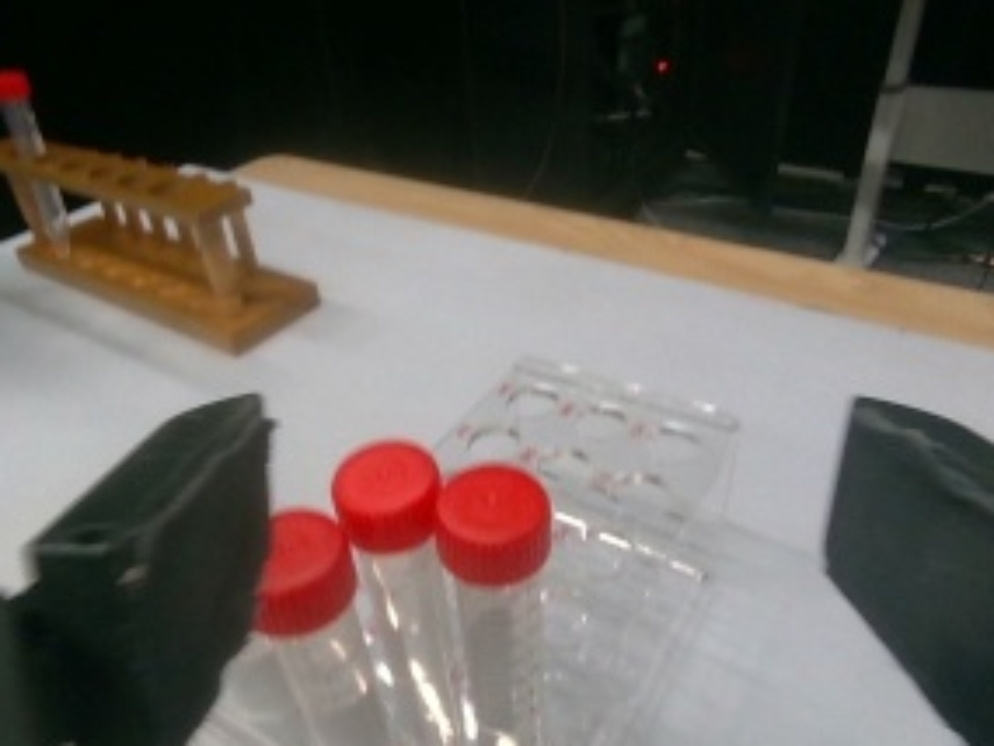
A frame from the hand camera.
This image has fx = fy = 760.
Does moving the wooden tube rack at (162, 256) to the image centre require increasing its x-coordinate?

yes

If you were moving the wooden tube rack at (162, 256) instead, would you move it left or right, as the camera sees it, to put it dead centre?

right

